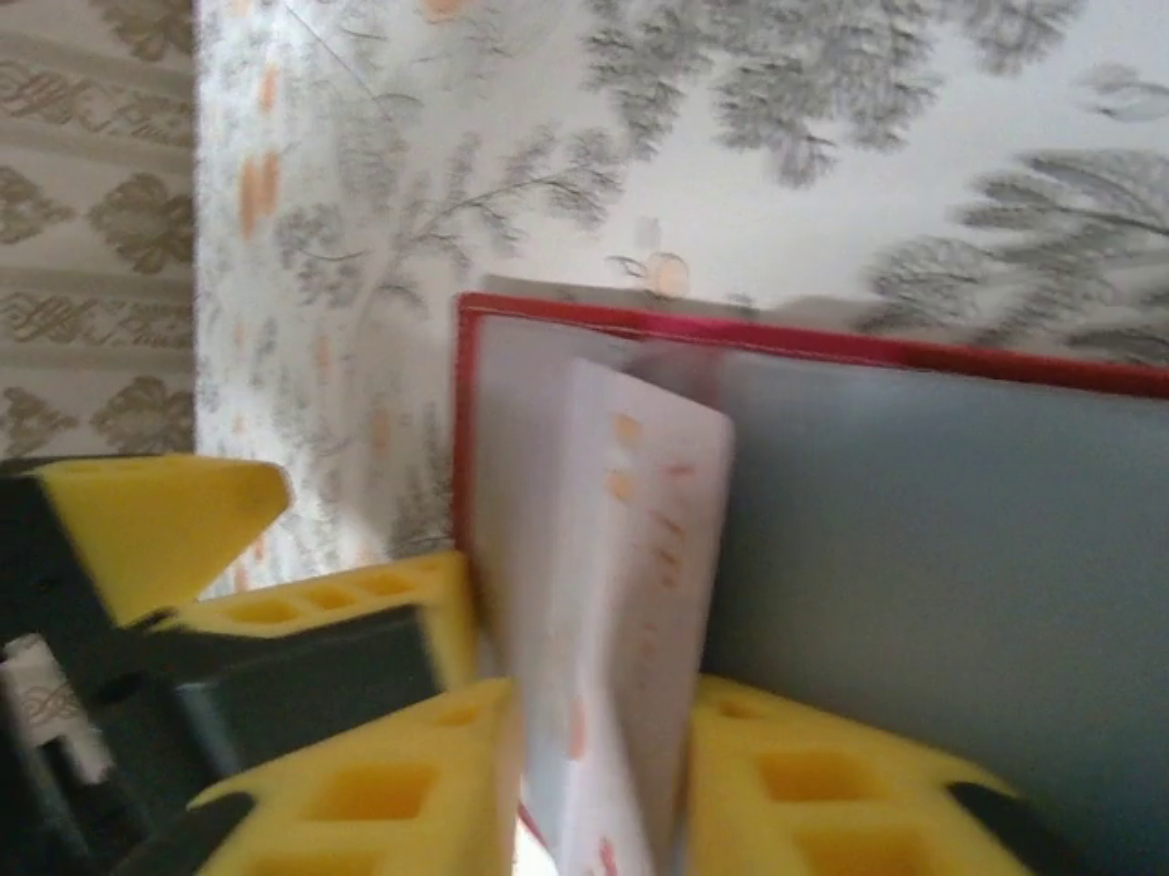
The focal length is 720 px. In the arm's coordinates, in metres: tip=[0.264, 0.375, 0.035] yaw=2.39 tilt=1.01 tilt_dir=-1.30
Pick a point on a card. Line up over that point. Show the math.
Card: at (631, 550)
Where the gripper would land: (636, 698)
Gap right in the picture ≈ -0.003 m
Gap up in the picture ≈ 0.019 m
Picture right, in the arm's axes = (cos(yaw), sin(yaw)) = (cos(2.39), sin(2.39)) = (-0.731, 0.683)
Picture up, in the arm's axes = (-sin(yaw), cos(yaw)) = (-0.683, -0.731)
Move = gap right · picture right + gap up · picture up = -0.003 · (-0.731, 0.683) + 0.019 · (-0.683, -0.731) = (-0.011, -0.016) m
New position = tip + move = (0.264, 0.375) + (-0.011, -0.016) = (0.253, 0.359) m
Length of the move = √((-0.011)² + (-0.016)²) = 0.019 m
Lined up to begin with (within 0.02 m)? 0.019 < 0.02, so yes
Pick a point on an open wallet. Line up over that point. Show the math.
Open wallet: at (914, 550)
Where the gripper would land: (636, 698)
Gap right in the picture ≈ 0.033 m
Gap up in the picture ≈ 0.023 m
Picture right, in the arm's axes = (cos(yaw), sin(yaw)) = (cos(2.39), sin(2.39)) = (-0.731, 0.683)
Picture up, in the arm's axes = (-sin(yaw), cos(yaw)) = (-0.683, -0.731)
Move = gap right · picture right + gap up · picture up = 0.033 · (-0.731, 0.683) + 0.023 · (-0.683, -0.731) = (-0.040, 0.006) m
New position = tip + move = (0.264, 0.375) + (-0.040, 0.006) = (0.224, 0.381) m
Length of the move = √((-0.040)² + 0.006²) = 0.040 m
Lined up to begin with (within 0.02 m)? 0.040 ≥ 0.02, so no
